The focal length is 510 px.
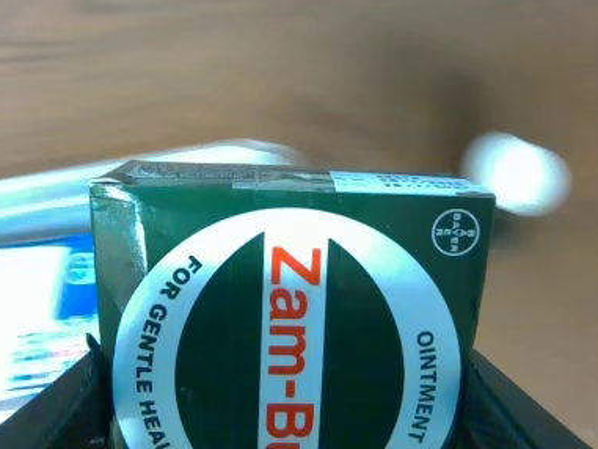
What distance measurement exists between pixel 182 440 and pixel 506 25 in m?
0.380

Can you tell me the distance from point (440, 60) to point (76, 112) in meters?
0.287

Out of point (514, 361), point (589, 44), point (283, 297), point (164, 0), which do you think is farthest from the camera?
point (164, 0)

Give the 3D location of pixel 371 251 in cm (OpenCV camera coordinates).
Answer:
(1.1, 0.4, 7.5)

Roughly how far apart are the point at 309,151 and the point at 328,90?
0.050 meters

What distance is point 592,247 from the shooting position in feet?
1.063

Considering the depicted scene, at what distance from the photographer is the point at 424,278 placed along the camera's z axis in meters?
0.076

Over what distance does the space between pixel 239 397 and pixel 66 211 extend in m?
0.331

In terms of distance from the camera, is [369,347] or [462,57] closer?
[369,347]

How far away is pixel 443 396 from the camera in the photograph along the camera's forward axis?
0.259ft

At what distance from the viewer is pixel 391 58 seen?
37.5 cm

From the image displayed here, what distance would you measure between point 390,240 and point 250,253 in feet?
0.067

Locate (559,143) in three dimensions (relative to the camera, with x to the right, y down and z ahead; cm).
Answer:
(17.5, -5.5, 34.2)

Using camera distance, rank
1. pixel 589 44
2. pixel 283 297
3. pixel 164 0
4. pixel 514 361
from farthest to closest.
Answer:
pixel 164 0, pixel 589 44, pixel 514 361, pixel 283 297

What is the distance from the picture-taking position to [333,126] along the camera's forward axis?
369mm

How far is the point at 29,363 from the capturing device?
325 mm

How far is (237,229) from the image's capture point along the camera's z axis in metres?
0.074

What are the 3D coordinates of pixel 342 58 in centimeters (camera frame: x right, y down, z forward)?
(3.3, -12.5, 38.0)

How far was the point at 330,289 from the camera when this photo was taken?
75 mm

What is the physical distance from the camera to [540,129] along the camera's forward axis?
0.346 metres

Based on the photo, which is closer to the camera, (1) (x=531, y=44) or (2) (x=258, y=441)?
(2) (x=258, y=441)

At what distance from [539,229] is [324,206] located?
29.9 centimetres

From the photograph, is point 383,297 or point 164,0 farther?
point 164,0
